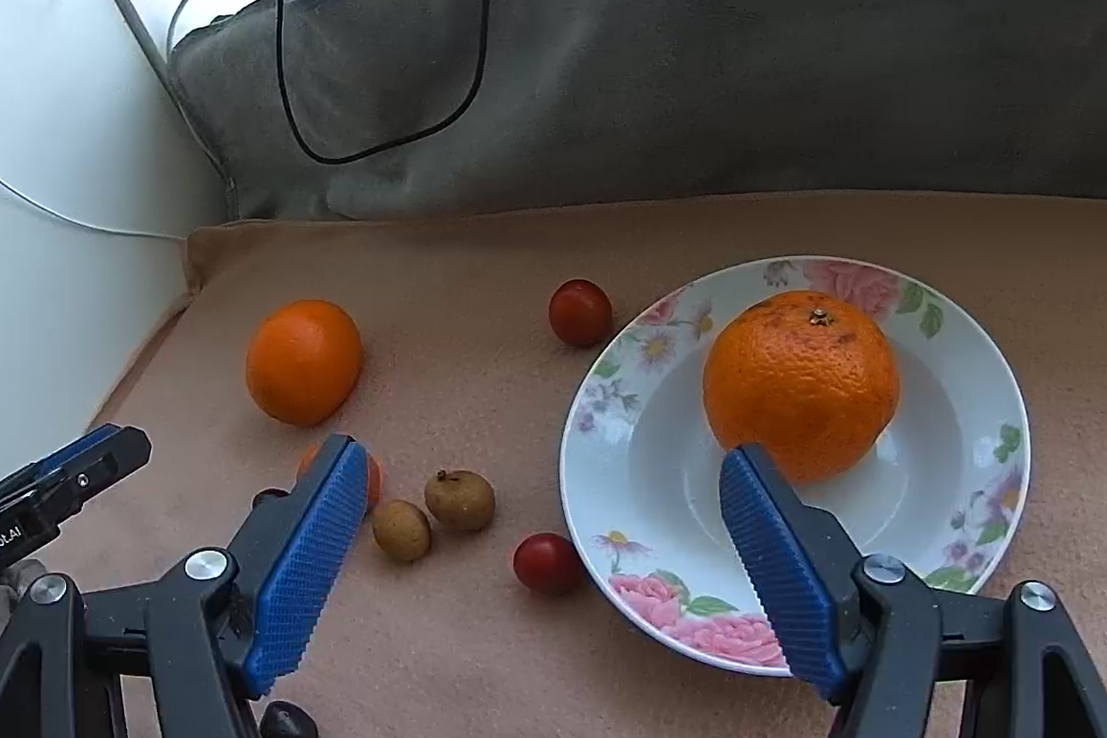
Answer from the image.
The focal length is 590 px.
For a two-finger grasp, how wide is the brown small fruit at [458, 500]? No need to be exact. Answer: approximately 3 centimetres
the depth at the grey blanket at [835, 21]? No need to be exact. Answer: approximately 22 centimetres
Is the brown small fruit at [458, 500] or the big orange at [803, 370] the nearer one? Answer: the big orange
